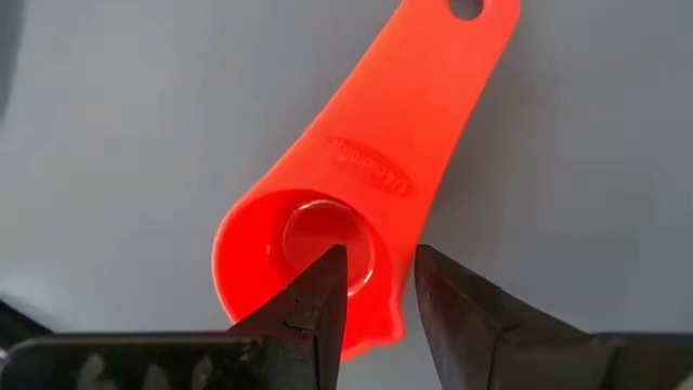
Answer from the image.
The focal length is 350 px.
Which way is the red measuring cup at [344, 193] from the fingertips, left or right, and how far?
12 mm to the left
